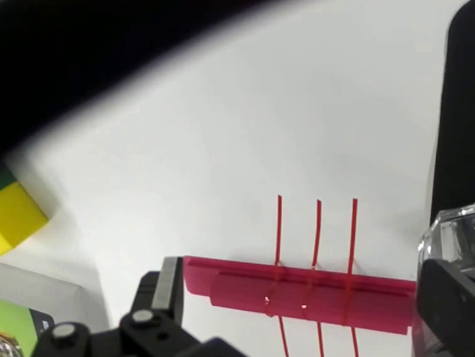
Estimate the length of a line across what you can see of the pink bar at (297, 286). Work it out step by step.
Physical span ~ 3.9 cm
Endpoints: (294, 318), (300, 268)
Apparent span = sqrt((300 - 294)**2 + (318 - 268)**2) = 50 px
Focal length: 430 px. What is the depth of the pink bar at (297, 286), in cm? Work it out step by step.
Depth = focal length * physical span / apparent span = 430 * 3.9 / 50 = 33.5 cm
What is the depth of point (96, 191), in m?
0.379
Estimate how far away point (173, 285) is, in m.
0.135
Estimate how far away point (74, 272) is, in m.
0.449
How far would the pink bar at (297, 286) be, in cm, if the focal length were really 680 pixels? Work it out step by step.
Depth = focal length * physical span / apparent span = 680 * 3.9 / 50 = 53.0 cm
